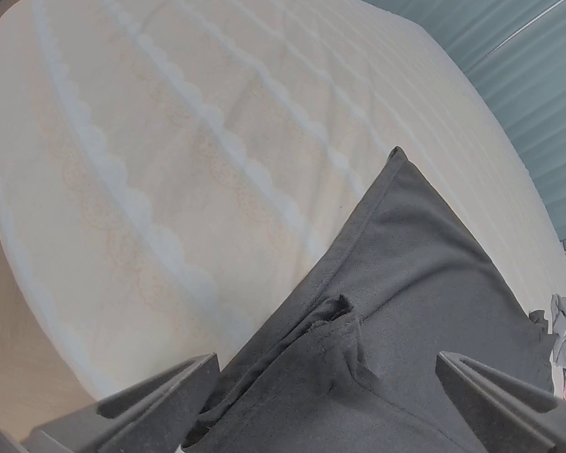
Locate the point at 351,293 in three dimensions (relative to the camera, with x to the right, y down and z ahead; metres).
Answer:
(0.047, 0.047, 0.157)

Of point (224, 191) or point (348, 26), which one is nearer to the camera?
point (224, 191)

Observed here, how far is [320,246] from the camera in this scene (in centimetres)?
16.7

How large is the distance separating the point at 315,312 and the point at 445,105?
541 millimetres

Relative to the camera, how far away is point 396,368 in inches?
5.63

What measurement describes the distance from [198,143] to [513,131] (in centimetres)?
166.4

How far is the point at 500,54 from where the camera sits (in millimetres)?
799

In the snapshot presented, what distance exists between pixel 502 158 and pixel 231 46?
0.774 metres

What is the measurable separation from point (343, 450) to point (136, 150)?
22.7 cm

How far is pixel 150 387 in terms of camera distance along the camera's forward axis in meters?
0.064

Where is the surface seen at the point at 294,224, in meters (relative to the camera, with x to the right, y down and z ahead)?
(0.008, -0.001, 0.166)

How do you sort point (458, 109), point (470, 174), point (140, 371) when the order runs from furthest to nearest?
point (458, 109) → point (470, 174) → point (140, 371)

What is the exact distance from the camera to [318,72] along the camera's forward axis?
0.249 meters

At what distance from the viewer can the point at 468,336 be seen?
0.181m

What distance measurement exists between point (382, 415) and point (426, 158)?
0.303 meters

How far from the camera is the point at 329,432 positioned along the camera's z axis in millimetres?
110

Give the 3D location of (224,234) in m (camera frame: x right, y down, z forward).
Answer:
(-0.036, 0.004, 0.146)

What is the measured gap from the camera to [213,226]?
14.5 centimetres

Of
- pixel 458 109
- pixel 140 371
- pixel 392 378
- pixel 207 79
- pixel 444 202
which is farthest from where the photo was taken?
pixel 458 109

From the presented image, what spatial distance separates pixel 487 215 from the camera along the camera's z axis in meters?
0.315

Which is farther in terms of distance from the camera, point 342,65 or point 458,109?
point 458,109

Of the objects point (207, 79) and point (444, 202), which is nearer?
point (207, 79)

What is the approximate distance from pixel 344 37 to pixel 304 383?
18.29 inches
